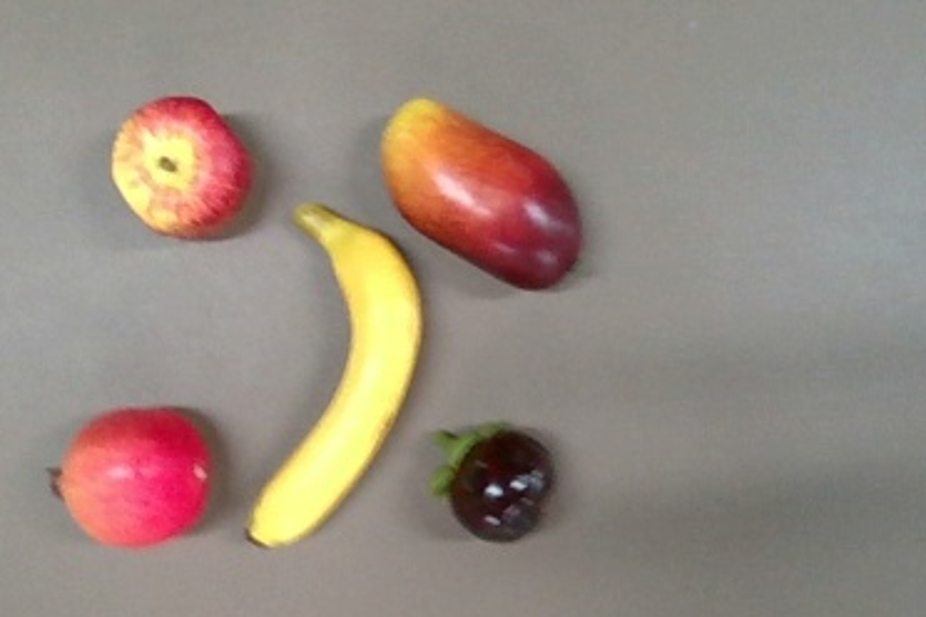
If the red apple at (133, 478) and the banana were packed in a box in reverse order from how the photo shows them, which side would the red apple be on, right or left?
right
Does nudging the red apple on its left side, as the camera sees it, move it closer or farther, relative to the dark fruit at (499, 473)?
closer
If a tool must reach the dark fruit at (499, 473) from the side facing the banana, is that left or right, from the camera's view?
left
